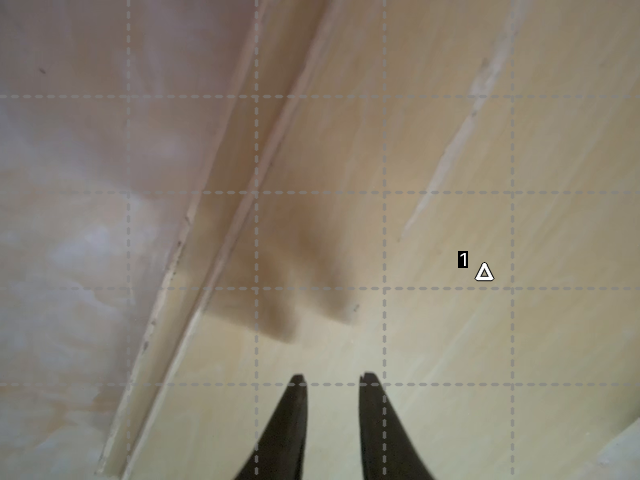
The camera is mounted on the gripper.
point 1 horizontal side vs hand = Right
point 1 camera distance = 10.9 centimetres
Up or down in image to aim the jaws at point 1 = Up
